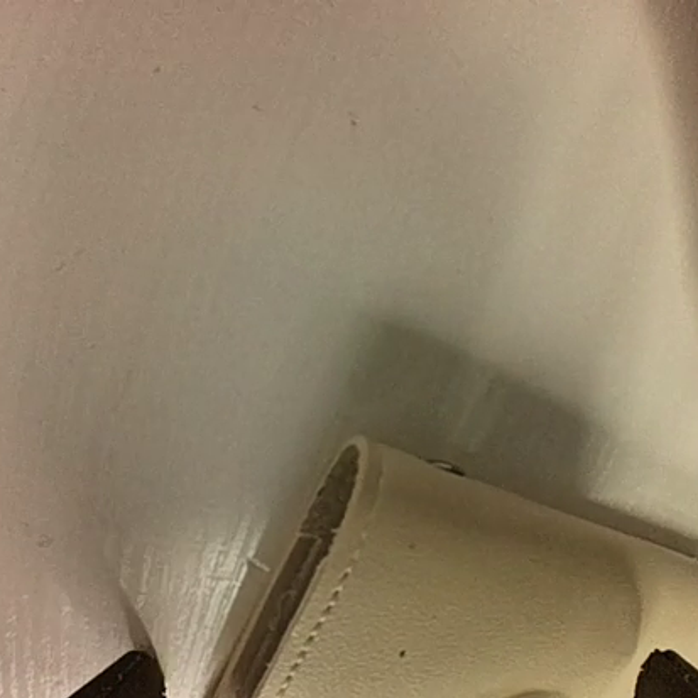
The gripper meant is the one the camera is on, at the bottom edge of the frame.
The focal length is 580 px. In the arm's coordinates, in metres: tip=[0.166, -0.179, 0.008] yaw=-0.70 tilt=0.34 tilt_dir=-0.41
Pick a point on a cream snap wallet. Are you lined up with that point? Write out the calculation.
Cream snap wallet: at (455, 676)
Spot straight below the gripper: (408, 686)
Error right in the picture ≈ 0.007 m
Error up in the picture ≈ 0.006 m
Picture right, in the arm's axes = (cos(yaw), sin(yaw)) = (cos(-0.70), sin(-0.70)) = (0.765, -0.644)
Picture up, in the arm's axes = (-sin(yaw), cos(yaw)) = (0.644, 0.765)
Move = error right × picture right + error up × picture up = 0.007 × (0.765, -0.644) + 0.006 × (0.644, 0.765) = (0.009, 0.000) m
Goal = tip + move = (0.166, -0.179) + (0.009, 0.000) = (0.175, -0.179) m
Distance to move = √(0.009² + 0.000²) = 0.009 m
Lined up (within 0.02 m)? 0.009 < 0.02, so yes
